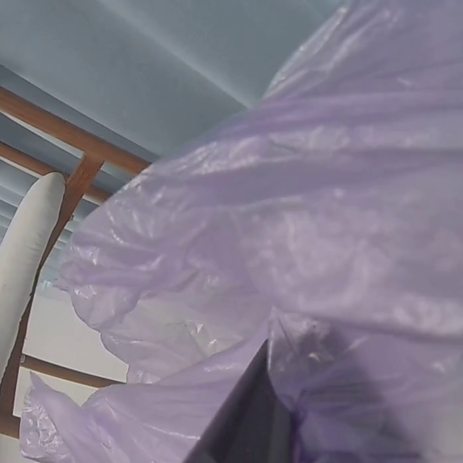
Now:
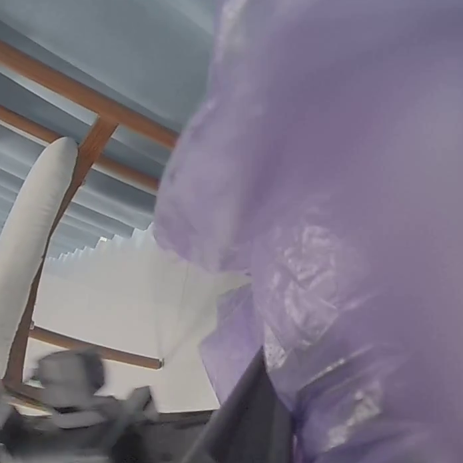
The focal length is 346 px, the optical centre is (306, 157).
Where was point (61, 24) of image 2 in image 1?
[47, 63]
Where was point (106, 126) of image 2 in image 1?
[92, 163]
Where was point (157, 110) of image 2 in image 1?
[144, 145]
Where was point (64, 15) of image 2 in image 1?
[50, 54]
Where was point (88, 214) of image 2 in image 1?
[81, 242]
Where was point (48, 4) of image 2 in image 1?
[35, 43]
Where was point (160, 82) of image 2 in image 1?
[146, 119]
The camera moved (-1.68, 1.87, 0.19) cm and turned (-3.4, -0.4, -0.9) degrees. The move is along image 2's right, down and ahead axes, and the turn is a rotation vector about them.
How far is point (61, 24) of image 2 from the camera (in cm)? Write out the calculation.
In image 1: (47, 63)
Lens distortion: too large to triangulate
Estimated depth ~ 35.5 cm
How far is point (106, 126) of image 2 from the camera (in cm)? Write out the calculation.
In image 1: (92, 163)
Lens distortion: too large to triangulate
Estimated depth ~ 42.9 cm
